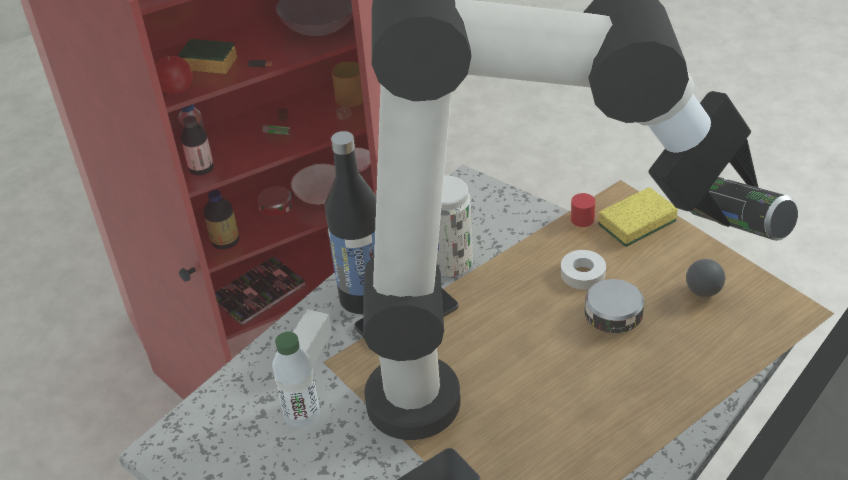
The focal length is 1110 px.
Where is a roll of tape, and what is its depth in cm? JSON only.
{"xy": [582, 261], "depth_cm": 171.1}
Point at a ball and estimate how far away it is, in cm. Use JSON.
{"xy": [705, 277], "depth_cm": 161.6}
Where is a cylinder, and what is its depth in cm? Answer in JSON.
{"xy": [583, 209], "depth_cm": 176.2}
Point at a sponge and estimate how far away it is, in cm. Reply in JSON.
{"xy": [637, 216], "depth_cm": 175.6}
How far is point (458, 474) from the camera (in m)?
1.432
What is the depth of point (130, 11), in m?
1.742
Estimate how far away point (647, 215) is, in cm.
175.6
